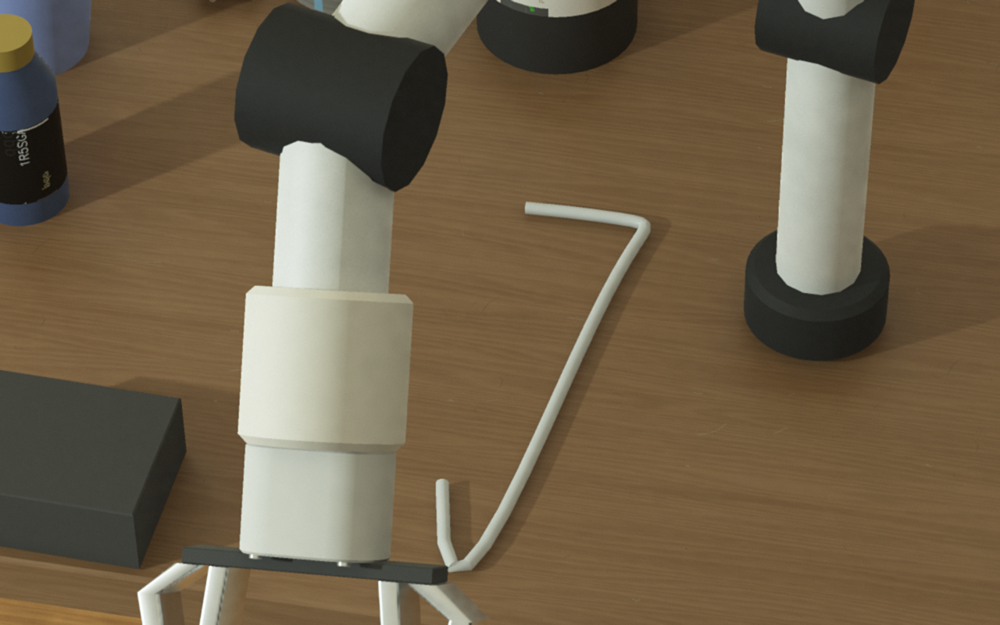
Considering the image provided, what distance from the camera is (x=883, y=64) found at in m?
1.678

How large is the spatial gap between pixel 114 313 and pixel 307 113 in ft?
1.830

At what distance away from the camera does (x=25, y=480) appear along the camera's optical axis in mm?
1696

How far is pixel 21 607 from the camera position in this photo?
9.660 feet

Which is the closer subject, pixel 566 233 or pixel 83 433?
pixel 83 433

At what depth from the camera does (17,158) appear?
184.6 centimetres

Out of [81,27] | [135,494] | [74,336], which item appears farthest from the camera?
[81,27]

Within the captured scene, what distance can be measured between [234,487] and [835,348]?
0.994ft

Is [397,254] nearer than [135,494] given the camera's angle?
No

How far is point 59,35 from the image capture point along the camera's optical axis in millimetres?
1942

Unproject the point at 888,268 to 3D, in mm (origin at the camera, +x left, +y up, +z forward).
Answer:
(-192, 22, 1802)

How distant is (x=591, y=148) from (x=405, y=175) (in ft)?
1.997

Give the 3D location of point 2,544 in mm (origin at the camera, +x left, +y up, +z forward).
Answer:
(234, -110, 1716)

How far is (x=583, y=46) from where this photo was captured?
194.9 centimetres

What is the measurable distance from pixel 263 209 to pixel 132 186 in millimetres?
72

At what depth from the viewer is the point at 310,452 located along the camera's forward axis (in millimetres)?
1297

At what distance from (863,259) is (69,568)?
420mm

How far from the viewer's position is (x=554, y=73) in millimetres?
1959

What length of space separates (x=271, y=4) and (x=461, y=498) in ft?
1.270

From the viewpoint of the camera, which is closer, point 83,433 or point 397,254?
point 83,433

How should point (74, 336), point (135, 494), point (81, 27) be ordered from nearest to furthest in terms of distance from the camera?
point (135, 494) → point (74, 336) → point (81, 27)

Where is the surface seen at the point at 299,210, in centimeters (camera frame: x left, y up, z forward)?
(7.1, 3.6, 129.9)

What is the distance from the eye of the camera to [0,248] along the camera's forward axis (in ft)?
6.121
